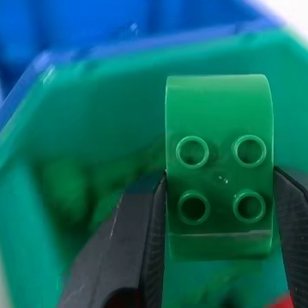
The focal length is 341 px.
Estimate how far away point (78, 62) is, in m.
0.14
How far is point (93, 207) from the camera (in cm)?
17.0
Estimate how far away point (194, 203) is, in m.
0.09
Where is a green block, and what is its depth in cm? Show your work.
Position in the image: (217, 165)
Opposite edges: (218, 76), (221, 259)
Size in the image = sqrt((221 - 218)^2 + (259 - 76)^2) = 183 px
Actual size: about 5.3 cm
Distance from the camera = focal length * actual size / size in the image = 341 * 5.3 / 183 = 9.9 cm
